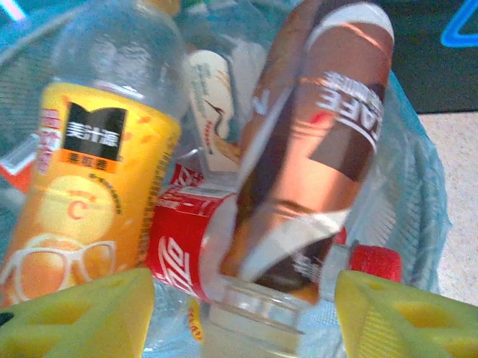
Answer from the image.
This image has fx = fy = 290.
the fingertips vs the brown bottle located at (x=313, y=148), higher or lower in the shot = lower
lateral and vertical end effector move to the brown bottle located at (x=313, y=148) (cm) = right by 2.5 / up by 3.4
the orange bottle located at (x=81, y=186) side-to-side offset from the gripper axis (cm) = left by 6.4
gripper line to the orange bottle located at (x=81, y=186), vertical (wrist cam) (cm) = up by 1.8
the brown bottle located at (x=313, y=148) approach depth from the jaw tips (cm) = 3.3
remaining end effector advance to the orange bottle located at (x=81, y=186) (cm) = 3.2
